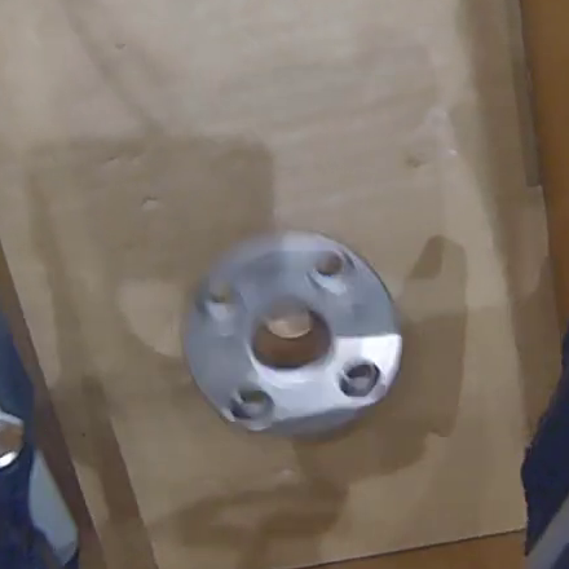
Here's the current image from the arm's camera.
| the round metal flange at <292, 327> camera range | 7.2 inches |
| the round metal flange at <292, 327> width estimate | 2.4 inches |
